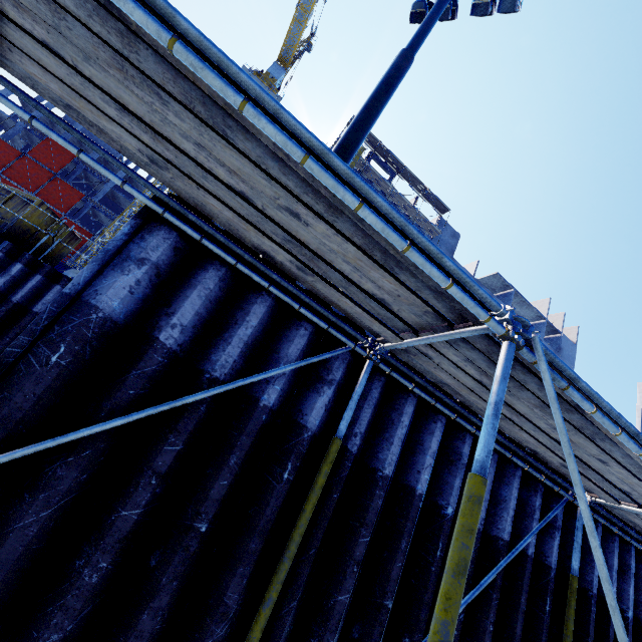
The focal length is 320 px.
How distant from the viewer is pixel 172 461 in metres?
2.48

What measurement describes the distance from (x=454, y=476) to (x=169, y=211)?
4.13 m

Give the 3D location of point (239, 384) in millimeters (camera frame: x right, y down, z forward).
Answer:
(-696, 542, 2732)

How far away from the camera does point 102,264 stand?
263 centimetres

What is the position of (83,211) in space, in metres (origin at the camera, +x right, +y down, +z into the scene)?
(-32.77, -15.17, 44.34)

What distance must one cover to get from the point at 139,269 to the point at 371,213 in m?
1.98

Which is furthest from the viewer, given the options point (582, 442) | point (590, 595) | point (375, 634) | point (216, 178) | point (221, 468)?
point (590, 595)

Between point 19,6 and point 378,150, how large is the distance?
135ft

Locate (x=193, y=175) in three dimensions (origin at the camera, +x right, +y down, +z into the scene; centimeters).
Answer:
(-93, -106, 233)

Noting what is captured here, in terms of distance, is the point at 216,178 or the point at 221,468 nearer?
the point at 216,178

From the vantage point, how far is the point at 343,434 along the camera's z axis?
9.91ft

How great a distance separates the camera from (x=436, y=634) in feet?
4.63

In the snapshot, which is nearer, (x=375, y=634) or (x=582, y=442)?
(x=375, y=634)

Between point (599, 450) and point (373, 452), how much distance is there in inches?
87.4

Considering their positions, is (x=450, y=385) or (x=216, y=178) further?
(x=450, y=385)

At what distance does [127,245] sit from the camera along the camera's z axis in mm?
2740

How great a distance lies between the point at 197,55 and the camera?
1.39m

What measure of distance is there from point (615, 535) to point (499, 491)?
264cm

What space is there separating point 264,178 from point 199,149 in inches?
19.0

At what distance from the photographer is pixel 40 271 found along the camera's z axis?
8781 mm

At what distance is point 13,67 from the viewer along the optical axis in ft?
7.22

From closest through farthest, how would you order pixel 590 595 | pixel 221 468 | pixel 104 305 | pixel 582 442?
pixel 104 305, pixel 221 468, pixel 582 442, pixel 590 595

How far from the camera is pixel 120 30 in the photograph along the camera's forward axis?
5.26 ft
